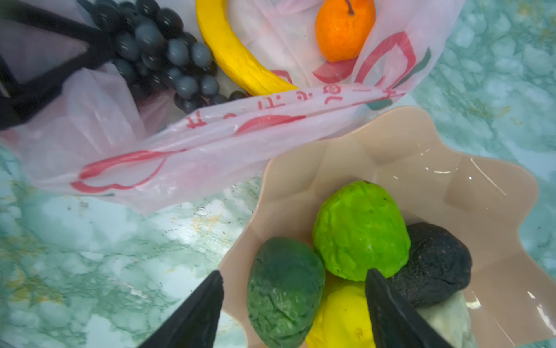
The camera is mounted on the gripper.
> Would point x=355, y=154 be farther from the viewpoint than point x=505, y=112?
no
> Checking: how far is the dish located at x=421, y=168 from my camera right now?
0.168 meters
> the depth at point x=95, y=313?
0.200 meters
